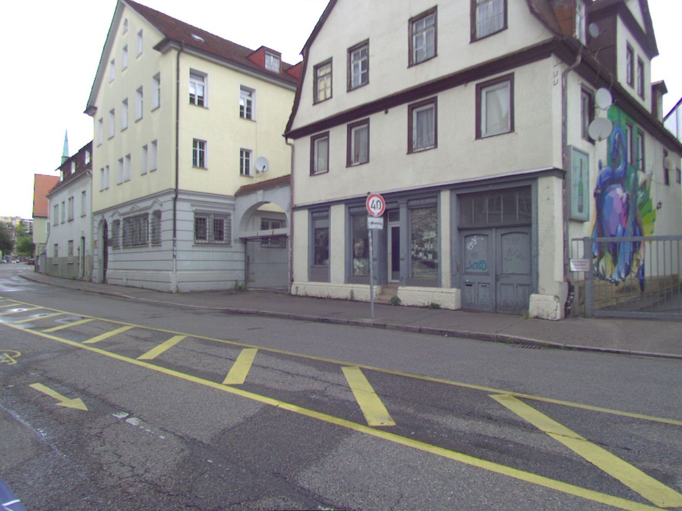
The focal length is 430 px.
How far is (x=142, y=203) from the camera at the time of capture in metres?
20.8

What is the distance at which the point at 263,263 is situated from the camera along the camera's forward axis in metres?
22.0

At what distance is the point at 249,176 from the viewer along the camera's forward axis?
26168mm

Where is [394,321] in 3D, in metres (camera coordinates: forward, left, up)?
(10.69, -1.30, -1.60)

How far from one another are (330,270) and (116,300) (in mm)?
8795

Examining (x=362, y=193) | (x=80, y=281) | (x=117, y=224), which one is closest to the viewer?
(x=362, y=193)

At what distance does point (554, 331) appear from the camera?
931 cm

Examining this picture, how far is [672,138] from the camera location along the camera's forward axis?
63.6ft

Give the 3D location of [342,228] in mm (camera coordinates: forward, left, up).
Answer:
(15690, -28, 962)

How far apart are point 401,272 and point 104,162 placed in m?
20.4

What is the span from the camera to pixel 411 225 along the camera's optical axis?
13899mm

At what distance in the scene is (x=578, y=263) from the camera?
11.2m

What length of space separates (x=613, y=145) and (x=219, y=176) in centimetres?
1569

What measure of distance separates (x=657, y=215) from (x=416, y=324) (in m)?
13.8

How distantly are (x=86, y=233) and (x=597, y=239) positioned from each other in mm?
28822

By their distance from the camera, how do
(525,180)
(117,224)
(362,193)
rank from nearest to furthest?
(525,180) < (362,193) < (117,224)

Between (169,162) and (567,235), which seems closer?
(567,235)

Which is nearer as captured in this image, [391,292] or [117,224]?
[391,292]

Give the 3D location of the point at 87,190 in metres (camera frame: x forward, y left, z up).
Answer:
(27.62, 17.14, 4.25)

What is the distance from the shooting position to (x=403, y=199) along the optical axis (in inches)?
547

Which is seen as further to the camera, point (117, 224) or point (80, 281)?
point (80, 281)

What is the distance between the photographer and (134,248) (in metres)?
21.5

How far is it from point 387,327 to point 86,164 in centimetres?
2906
